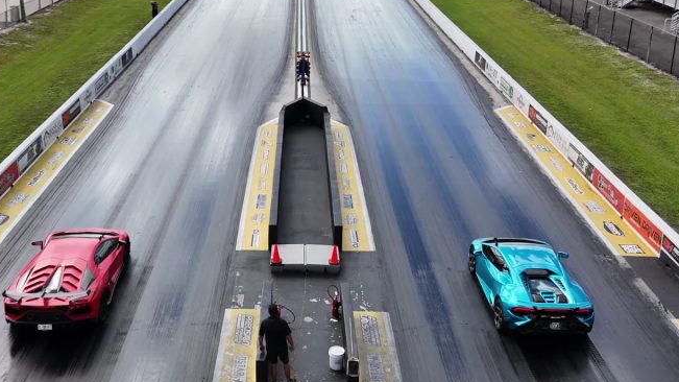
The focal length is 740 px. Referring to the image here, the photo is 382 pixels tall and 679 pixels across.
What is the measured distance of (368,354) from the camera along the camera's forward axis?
13.6 metres

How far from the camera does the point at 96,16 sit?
43.4 m

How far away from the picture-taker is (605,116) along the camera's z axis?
2730 centimetres

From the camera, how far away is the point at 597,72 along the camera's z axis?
33.1m

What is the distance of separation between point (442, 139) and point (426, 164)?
246 centimetres

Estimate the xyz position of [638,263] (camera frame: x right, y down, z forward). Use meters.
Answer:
(6.68, 1.60, 17.22)

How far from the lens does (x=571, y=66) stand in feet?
112

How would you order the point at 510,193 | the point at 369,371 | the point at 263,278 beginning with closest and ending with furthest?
1. the point at 369,371
2. the point at 263,278
3. the point at 510,193

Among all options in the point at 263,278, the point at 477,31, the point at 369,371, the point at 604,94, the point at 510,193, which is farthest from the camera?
the point at 477,31

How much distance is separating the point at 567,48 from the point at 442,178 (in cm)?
1893

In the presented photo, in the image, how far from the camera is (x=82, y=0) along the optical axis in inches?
1886

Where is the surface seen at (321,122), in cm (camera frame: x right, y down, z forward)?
(-61, -233, 2509)

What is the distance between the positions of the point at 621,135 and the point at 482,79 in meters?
7.81

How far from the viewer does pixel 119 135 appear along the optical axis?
79.2 feet

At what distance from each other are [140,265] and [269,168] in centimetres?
648

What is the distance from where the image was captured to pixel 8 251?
653 inches

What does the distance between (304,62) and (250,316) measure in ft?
47.8

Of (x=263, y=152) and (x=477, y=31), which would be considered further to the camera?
(x=477, y=31)

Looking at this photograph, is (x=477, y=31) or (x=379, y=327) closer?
(x=379, y=327)

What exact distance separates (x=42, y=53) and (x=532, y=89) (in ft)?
74.4

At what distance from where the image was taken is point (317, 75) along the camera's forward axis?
105 ft

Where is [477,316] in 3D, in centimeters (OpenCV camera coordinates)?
(269, 246, 1496)

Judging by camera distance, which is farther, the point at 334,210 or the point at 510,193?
the point at 510,193
